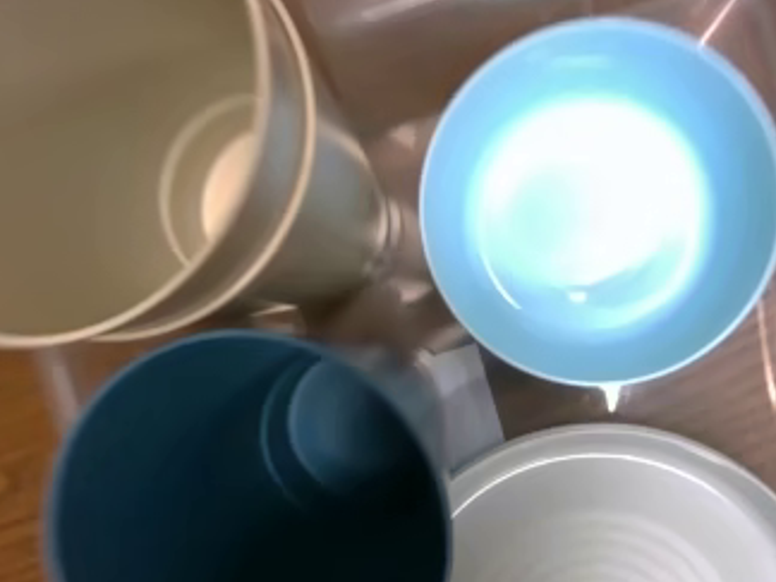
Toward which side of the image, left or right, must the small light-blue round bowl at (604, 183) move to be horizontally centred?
Left

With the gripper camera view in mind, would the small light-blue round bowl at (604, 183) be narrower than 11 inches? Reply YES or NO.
YES

